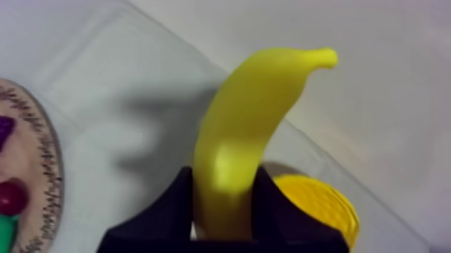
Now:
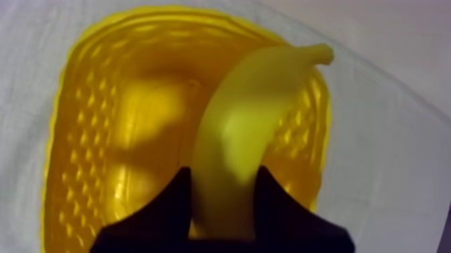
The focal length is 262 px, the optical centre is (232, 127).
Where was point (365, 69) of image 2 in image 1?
[377, 204]
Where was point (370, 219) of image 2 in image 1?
out of view
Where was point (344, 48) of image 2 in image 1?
[369, 190]
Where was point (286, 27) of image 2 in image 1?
[341, 173]
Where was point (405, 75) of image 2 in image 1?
[401, 210]
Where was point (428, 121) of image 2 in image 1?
[409, 241]
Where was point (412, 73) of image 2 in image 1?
[406, 209]
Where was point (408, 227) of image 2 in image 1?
out of view
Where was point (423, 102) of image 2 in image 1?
[408, 228]
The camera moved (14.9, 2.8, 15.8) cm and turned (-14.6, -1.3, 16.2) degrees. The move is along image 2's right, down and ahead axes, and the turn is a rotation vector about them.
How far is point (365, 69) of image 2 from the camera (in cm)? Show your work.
In image 1: (377, 204)
Lens distortion: too large to triangulate
Depth by eye ≈ 32.2 cm
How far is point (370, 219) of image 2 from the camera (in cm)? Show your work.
In image 1: out of view, so can't triangulate
Depth by eye ≈ 32.1 cm
